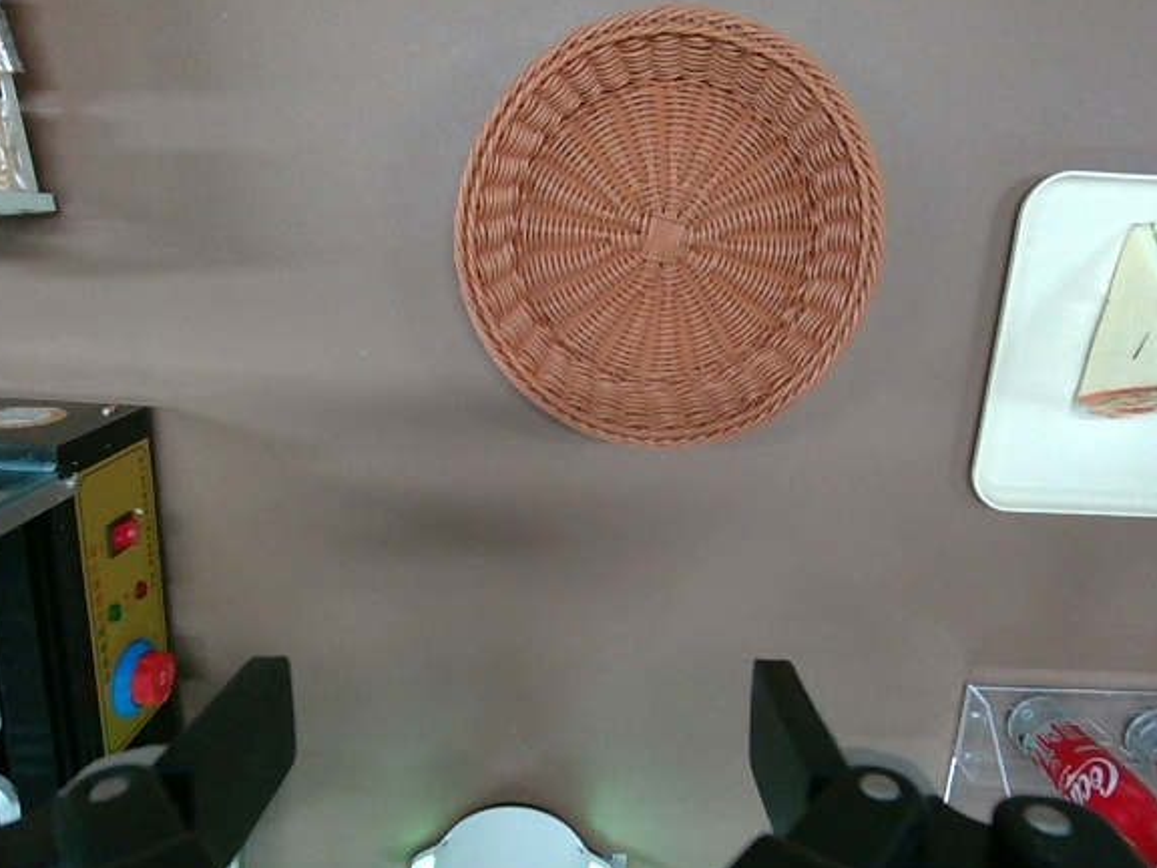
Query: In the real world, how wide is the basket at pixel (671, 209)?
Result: 289 millimetres
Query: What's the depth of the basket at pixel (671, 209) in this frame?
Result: 564 millimetres
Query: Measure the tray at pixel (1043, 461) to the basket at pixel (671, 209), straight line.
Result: 367 millimetres
